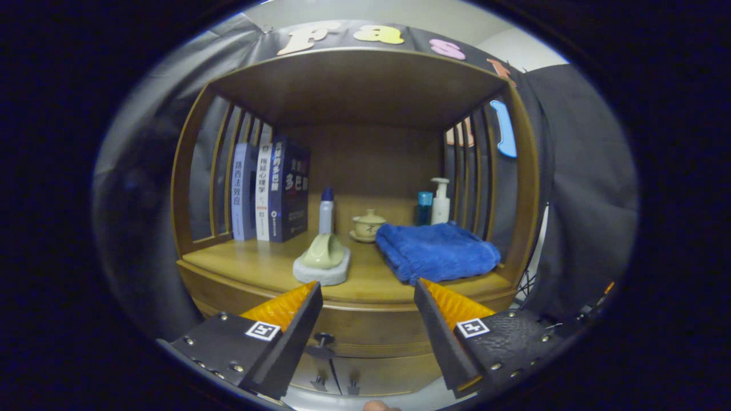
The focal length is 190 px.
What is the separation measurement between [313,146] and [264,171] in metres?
0.212

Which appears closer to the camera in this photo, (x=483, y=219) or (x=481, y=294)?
(x=481, y=294)

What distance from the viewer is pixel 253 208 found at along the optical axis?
0.378 meters

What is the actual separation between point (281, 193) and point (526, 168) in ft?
1.491

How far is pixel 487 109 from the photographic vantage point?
0.272 m

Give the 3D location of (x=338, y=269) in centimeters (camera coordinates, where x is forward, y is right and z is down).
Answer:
(23.1, -4.1, 8.4)

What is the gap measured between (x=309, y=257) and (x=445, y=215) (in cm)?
35.1

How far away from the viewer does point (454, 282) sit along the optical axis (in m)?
0.233

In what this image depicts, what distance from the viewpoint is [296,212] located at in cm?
45.6

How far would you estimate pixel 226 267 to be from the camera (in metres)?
0.214

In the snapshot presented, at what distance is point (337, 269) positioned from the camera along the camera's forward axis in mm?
232

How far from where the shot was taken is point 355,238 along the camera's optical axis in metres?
0.438

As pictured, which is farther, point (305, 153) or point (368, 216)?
point (305, 153)

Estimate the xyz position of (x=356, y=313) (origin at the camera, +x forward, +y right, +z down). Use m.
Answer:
(0.180, -0.015, 0.127)

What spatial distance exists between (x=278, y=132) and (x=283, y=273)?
0.518 meters

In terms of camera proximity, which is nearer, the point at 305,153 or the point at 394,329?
the point at 394,329

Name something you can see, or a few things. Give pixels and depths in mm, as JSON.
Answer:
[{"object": "white round stand", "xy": [321, 273], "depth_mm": 218}, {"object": "wooden cabinet", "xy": [528, 188], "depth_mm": 191}, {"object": "blue cap", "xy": [328, 195], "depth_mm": 443}, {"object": "folded blue towel", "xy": [437, 251], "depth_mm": 238}, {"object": "drawer", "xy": [372, 328], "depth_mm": 182}, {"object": "white pump bottle", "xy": [440, 201], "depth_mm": 443}]

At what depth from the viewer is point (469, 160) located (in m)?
0.374
